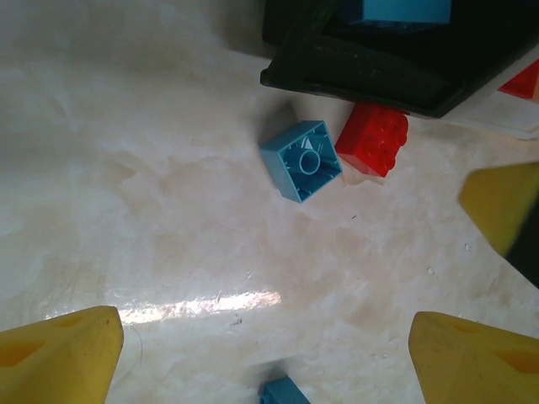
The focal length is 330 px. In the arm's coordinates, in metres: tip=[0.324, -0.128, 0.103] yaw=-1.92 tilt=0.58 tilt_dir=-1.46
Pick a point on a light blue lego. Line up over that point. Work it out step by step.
Light blue lego: at (300, 157)
Spot straight below the gripper: (178, 239)
Error right in the picture ≈ 0.058 m
Error up in the picture ≈ 0.041 m
Picture right, in the arm's axes = (cos(yaw), sin(yaw)) = (cos(-1.92), sin(-1.92)) = (-0.342, -0.940)
Picture up, in the arm's axes = (-sin(yaw), cos(yaw)) = (0.940, -0.342)
Move = error right × picture right + error up × picture up = 0.058 × (-0.342, -0.940) + 0.041 × (0.940, -0.342) = (0.019, -0.069) m
New position = tip + move = (0.324, -0.128) + (0.019, -0.069) = (0.343, -0.197) m
Length of the move = √(0.019² + (-0.069)²) = 0.072 m
Already lined up (within 0.02 m)? 0.072 ≥ 0.02, so no
